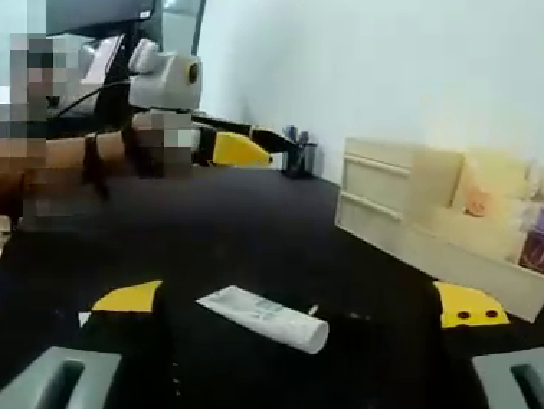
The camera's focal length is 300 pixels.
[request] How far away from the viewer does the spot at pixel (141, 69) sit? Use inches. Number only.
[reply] 10.6
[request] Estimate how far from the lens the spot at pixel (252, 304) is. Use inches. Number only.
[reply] 9.6
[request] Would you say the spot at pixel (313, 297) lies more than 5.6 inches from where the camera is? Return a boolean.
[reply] True
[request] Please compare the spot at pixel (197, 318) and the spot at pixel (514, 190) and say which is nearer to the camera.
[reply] spot at pixel (197, 318)
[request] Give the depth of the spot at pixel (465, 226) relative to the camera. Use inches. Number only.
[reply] 13.5
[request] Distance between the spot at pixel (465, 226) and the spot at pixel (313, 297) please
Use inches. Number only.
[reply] 8.9
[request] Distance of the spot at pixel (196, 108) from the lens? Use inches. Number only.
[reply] 13.0
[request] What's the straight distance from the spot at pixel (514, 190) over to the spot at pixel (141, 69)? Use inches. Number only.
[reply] 18.8
